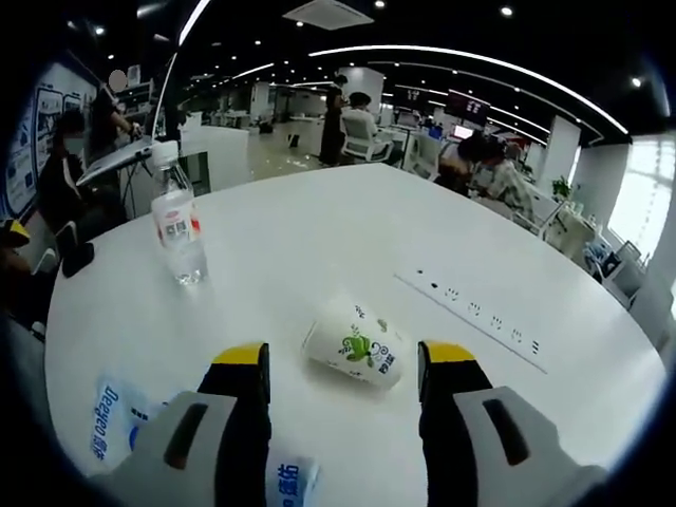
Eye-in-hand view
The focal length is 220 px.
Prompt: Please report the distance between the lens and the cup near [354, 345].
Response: I'd say 157 millimetres.

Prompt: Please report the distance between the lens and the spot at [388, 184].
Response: I'd say 687 millimetres.

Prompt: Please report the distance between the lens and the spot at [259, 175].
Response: I'd say 2883 millimetres.

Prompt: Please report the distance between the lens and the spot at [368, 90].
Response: I'd say 4593 millimetres.

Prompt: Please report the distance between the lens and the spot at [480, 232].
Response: I'd say 497 millimetres.

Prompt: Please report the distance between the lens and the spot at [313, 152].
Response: I'd say 4276 millimetres.

